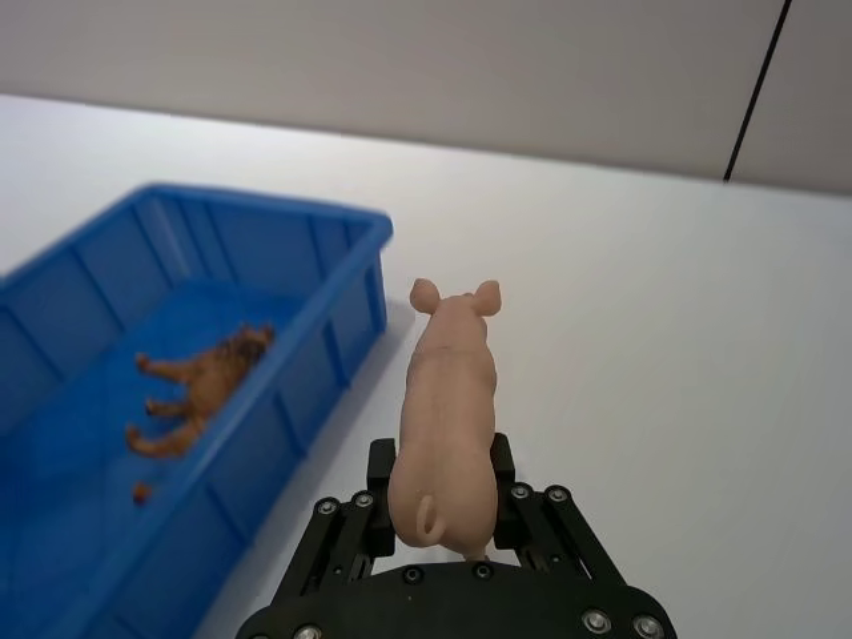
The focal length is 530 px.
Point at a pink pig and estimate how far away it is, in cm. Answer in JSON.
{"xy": [442, 493], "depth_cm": 13.7}
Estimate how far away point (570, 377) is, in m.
0.288
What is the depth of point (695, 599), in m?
0.202
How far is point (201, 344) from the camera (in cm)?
32.3
